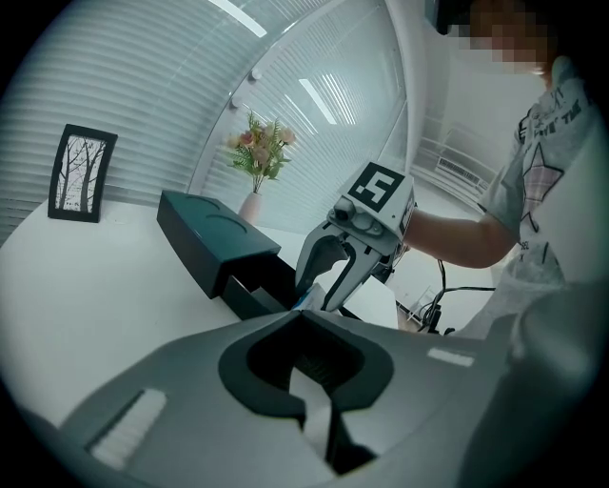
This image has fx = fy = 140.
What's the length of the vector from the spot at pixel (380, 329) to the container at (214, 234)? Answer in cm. About 22.3 cm
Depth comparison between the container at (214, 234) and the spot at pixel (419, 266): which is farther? The spot at pixel (419, 266)
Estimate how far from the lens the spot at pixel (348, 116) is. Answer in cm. About 56.8 cm
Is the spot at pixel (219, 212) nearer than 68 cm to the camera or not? Yes
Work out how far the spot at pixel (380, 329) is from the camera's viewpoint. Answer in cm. About 6.7 cm
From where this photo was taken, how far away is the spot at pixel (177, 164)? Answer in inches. About 10.6 in
